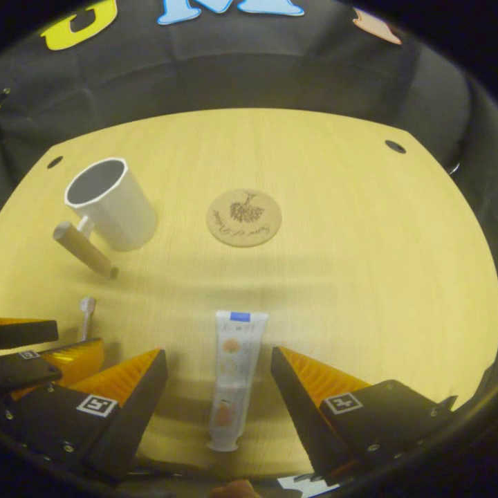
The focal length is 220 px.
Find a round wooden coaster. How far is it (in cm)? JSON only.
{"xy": [243, 216], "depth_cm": 25.2}
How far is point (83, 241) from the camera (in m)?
0.165
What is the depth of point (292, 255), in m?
0.226
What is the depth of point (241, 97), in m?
0.441
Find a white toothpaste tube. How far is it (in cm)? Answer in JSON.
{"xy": [237, 327], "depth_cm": 17.7}
